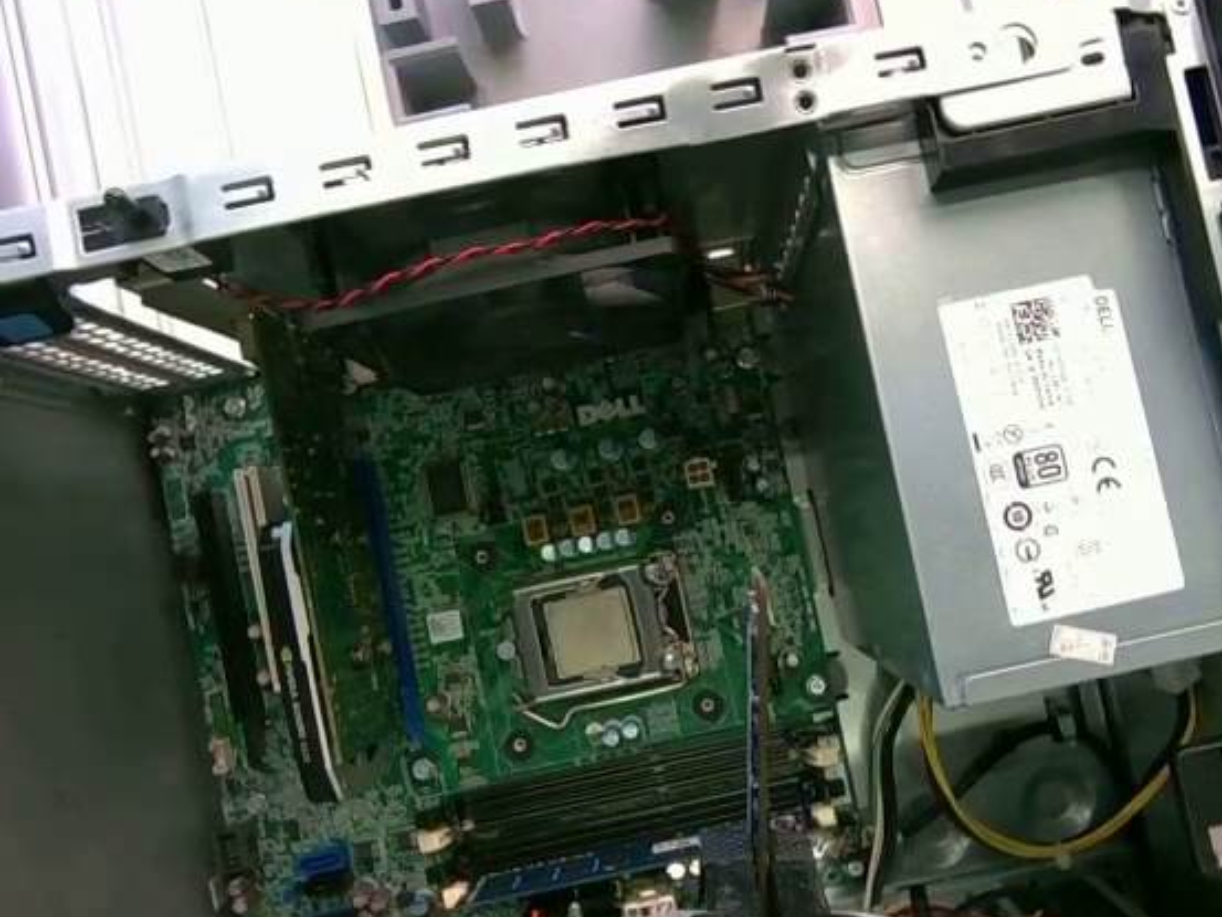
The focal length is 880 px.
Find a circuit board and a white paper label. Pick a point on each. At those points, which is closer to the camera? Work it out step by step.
Circuit board: at (546, 511), depth ≈ 34.5 cm
White paper label: at (1044, 370), depth ≈ 20.7 cm
Compare the depths: 20.7 < 34.5
Closer to the camera: white paper label
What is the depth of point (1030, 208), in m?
0.209
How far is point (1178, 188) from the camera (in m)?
0.203
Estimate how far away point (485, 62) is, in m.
0.359
